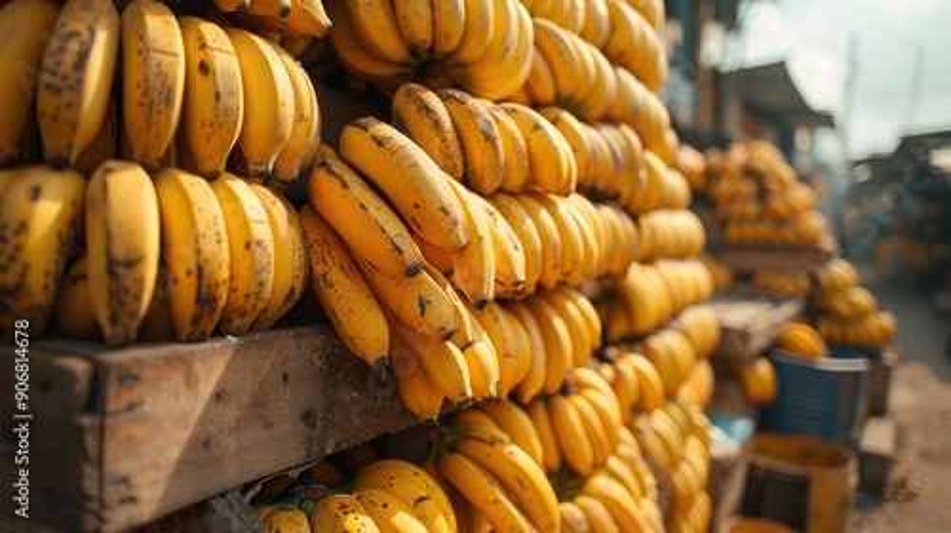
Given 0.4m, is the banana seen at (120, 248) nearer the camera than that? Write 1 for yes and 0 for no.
0
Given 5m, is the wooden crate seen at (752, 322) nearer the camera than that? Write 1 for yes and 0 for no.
1
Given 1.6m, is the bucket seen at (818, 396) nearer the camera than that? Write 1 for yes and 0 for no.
0
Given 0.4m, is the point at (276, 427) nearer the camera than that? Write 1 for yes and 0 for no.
0
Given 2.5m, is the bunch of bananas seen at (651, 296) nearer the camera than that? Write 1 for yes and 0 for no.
1
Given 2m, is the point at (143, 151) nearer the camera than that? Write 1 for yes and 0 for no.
1
